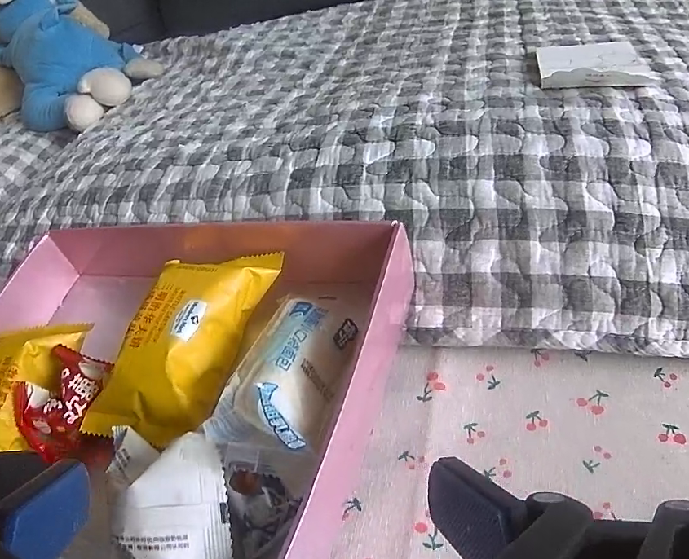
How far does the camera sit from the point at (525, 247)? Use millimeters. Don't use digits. three hundred three millimetres
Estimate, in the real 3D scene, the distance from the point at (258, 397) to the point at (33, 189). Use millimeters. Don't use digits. three hundred ninety-three millimetres
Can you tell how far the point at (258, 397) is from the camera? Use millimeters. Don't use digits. two hundred thirty-seven millimetres
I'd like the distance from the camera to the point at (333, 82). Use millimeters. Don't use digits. four hundred ninety-nine millimetres
